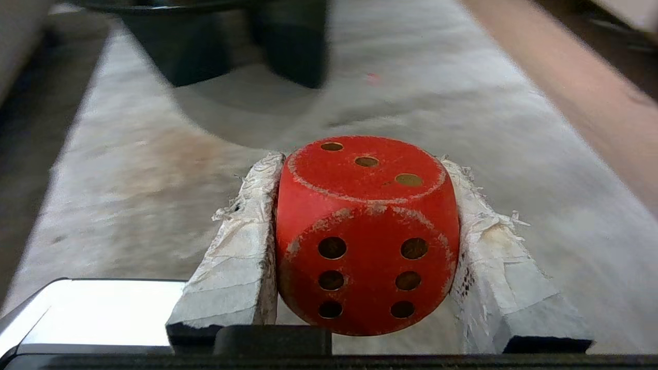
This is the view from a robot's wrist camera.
**ok so the surface at (584,117) and the surface at (602,60), which one is further away from the camera in this shot**
surface at (602,60)

